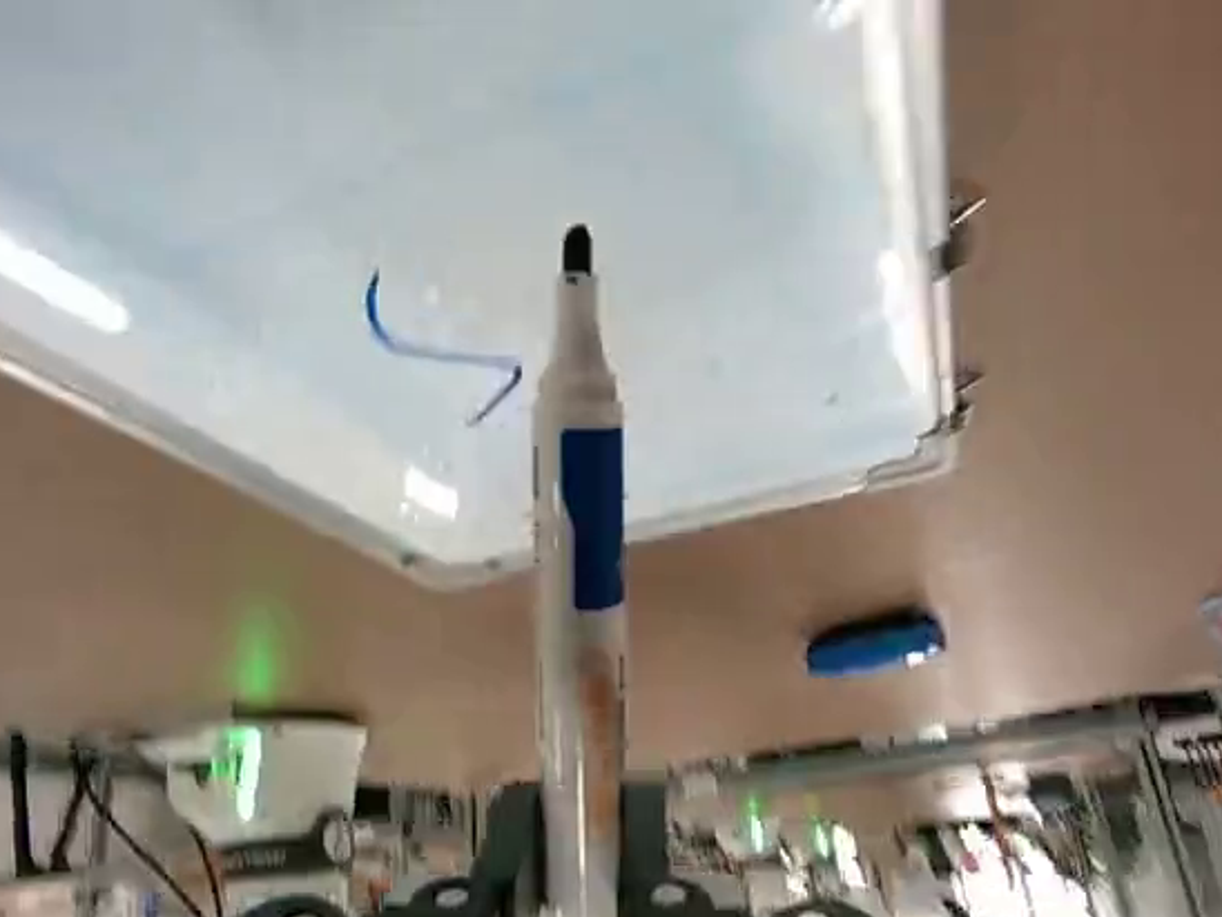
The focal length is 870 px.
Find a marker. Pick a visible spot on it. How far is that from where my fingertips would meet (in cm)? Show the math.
Where the fingertips would meet: pixel (586, 829), depth ≈ 15.6 cm
Marker: pixel (580, 645), depth ≈ 13.3 cm
Ahead = object depth − fingertip depth = 13.3 − 15.6 = -2.3 cm
Right of the fingertips ≈ 0.0 cm
Down from the fingertips ≈ -3.6 cm
Straight-line distance = √(ahead² + right² + down²) = √((-2.3)² + 0.0² + (-3.6)²) = 4.3 cm
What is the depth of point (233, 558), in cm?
47.9
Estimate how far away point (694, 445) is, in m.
0.394
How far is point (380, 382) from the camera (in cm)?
32.3
